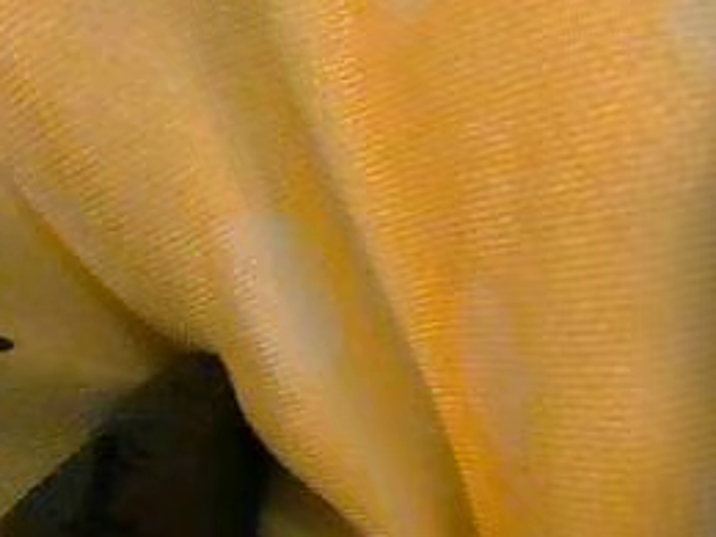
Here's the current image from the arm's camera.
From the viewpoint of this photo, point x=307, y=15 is 0.077 m away.
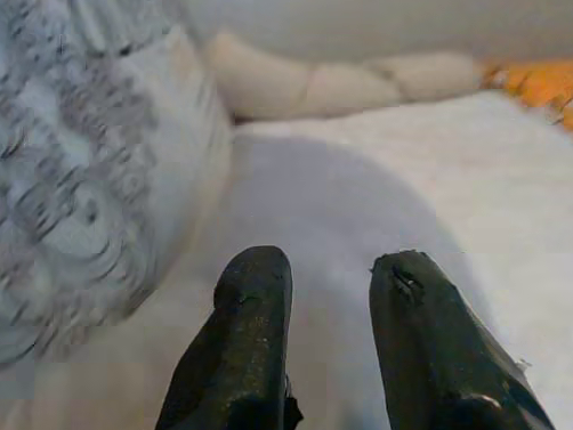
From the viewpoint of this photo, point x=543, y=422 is 0.059 m away.
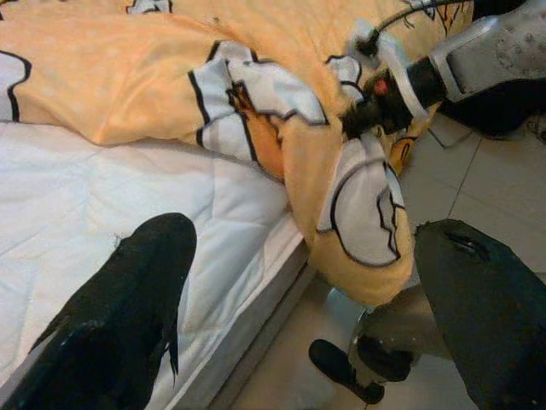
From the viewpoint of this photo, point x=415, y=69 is 0.324 m away.
